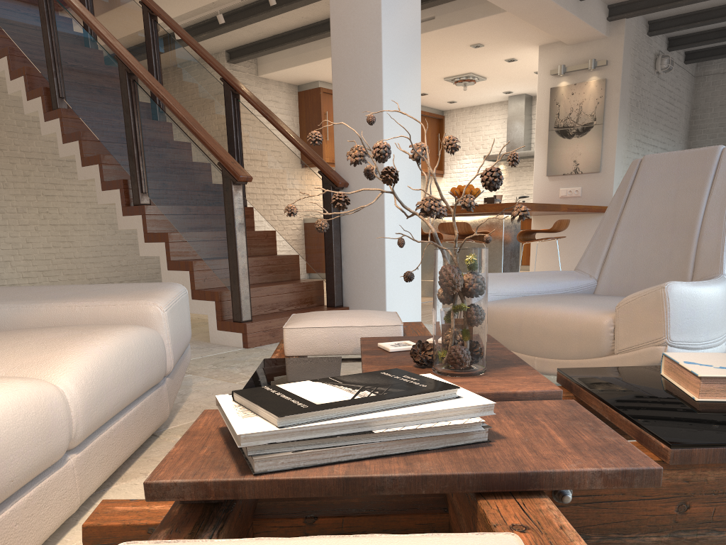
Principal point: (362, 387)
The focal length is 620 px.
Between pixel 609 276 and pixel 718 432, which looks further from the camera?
pixel 609 276

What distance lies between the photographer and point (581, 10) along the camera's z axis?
20.6 ft

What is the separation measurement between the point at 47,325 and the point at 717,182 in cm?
257

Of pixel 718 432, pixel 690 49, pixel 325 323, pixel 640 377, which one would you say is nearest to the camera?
pixel 718 432

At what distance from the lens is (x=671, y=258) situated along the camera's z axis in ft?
8.14

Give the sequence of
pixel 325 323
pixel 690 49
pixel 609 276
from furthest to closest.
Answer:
pixel 690 49 → pixel 609 276 → pixel 325 323

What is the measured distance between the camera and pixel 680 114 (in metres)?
8.94

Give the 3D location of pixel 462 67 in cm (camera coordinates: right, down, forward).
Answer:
(134, -430, 830)

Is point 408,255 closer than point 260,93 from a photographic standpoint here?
Yes

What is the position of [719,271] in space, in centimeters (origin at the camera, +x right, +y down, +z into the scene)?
(133, -43, 230)

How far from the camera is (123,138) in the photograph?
14.4 ft

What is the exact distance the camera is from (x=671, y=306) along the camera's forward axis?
1.84 m

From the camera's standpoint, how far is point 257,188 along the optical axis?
492cm

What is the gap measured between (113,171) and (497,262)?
11.6 feet

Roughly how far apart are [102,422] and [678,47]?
907 cm

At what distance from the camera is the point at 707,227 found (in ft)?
7.80

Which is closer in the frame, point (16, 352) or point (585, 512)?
point (585, 512)

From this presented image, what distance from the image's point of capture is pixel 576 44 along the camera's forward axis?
7.15 meters

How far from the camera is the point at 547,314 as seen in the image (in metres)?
2.19

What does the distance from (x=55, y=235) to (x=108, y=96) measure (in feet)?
14.6

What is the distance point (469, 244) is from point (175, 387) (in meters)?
4.47

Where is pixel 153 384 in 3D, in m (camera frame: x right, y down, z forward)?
(-0.71, -0.01, 2.10)

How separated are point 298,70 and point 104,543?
8490mm
